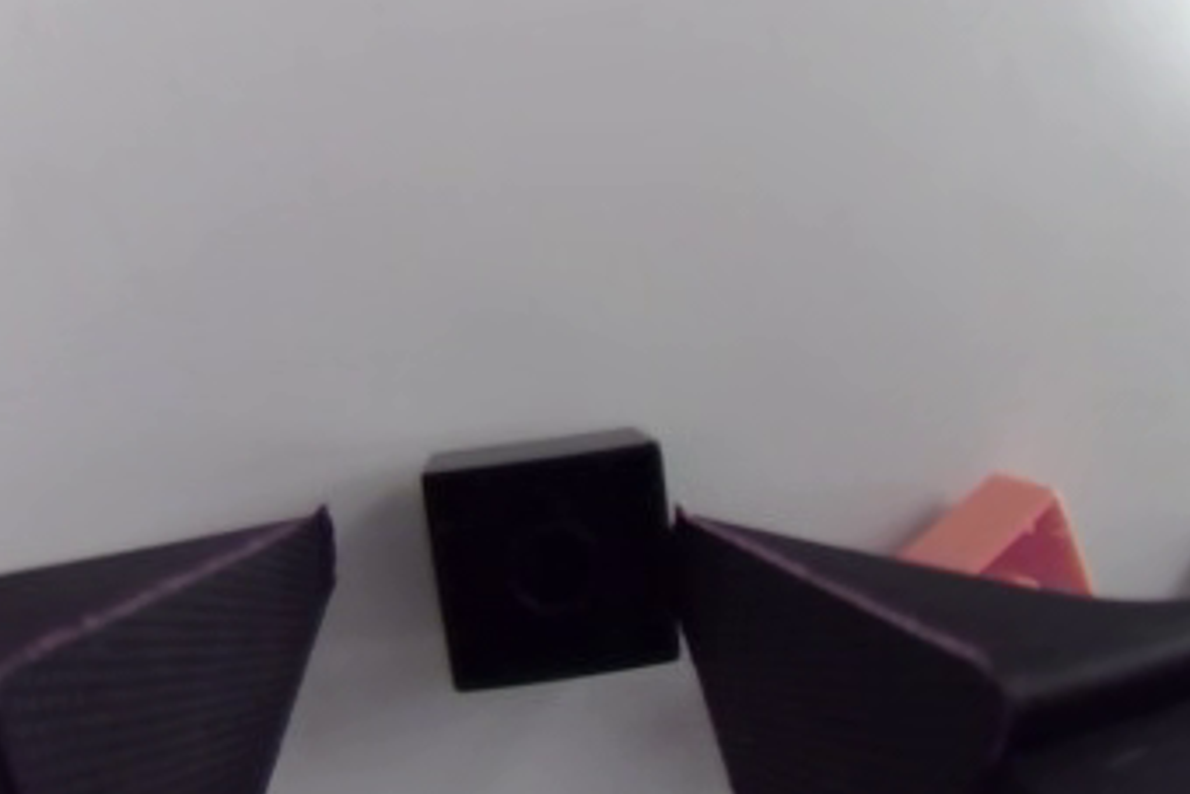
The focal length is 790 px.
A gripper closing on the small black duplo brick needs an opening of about 1.2 in.
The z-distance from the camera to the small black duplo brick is 4.0 in.
